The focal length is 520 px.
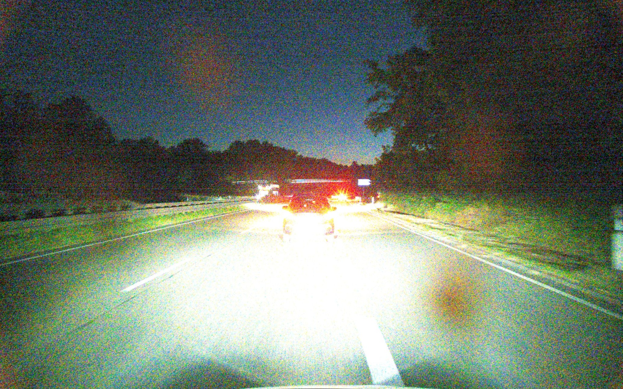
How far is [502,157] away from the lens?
22.1 m

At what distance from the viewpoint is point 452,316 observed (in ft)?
22.0

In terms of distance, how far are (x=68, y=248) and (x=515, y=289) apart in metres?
11.3

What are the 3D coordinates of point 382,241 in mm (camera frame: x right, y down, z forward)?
(2178, 1597, 17397)

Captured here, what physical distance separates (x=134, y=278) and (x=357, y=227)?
1648cm

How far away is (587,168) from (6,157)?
5653 centimetres

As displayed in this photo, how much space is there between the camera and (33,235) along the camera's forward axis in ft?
47.1

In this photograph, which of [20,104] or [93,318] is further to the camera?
[20,104]

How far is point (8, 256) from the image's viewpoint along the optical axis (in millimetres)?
11712

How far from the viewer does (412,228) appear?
24203 millimetres

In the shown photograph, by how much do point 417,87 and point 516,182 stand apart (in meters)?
13.3

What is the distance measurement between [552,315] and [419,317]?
176 cm

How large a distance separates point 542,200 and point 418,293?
12.2m

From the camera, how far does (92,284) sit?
28.8 feet

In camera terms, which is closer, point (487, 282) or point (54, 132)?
point (487, 282)

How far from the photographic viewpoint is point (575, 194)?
53.4 ft

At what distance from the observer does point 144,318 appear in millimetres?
6488

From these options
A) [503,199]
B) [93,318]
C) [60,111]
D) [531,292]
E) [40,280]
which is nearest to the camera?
[93,318]

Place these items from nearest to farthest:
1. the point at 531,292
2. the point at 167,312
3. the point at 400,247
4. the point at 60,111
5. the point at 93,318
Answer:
the point at 93,318, the point at 167,312, the point at 531,292, the point at 400,247, the point at 60,111

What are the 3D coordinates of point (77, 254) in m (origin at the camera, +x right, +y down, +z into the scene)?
(-5.88, 1.48, 12.85)

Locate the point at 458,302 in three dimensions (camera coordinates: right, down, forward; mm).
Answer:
(2056, 1544, 7605)

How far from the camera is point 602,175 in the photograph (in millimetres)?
15936

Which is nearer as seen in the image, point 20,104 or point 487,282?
point 487,282
